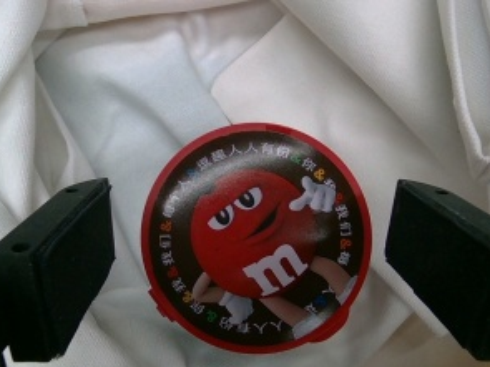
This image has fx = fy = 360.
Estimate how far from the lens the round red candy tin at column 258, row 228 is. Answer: About 9.7 cm.
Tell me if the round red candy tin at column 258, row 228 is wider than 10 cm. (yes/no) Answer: No.
